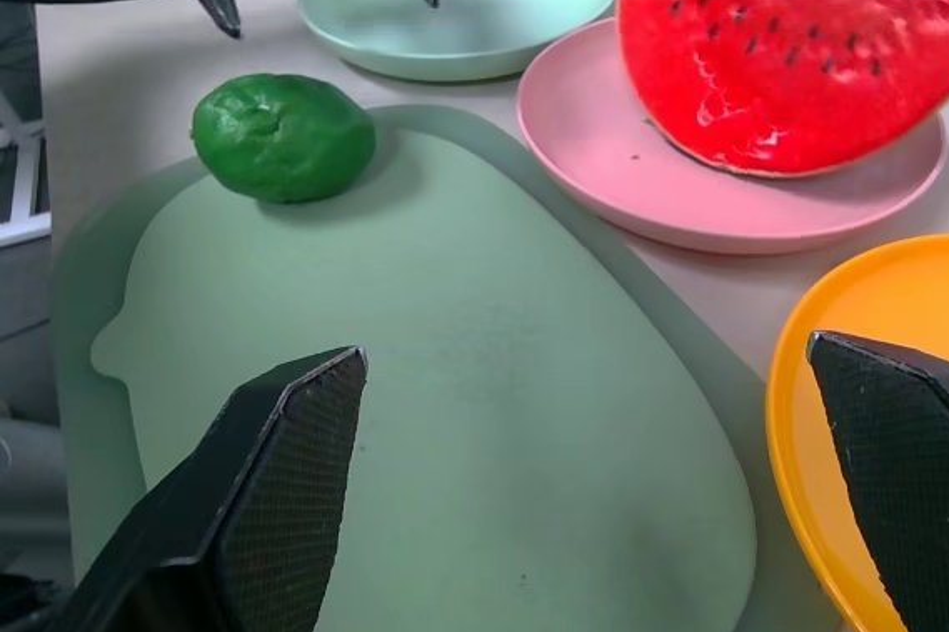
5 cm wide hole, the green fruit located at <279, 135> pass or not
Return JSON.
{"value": false}
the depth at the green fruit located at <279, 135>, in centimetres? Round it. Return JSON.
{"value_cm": 26}
